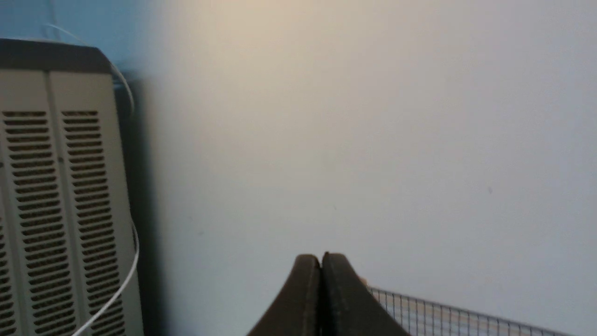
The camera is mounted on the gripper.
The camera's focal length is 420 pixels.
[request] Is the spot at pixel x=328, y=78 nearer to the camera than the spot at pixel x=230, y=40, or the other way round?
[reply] the spot at pixel x=328, y=78
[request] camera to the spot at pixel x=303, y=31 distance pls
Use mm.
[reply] approximately 719 mm
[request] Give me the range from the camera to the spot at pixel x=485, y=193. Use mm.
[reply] approximately 571 mm
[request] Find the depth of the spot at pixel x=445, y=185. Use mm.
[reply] approximately 605 mm
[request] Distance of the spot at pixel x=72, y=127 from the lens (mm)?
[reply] approximately 1010 mm
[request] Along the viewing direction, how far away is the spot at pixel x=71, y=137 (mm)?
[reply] approximately 1006 mm
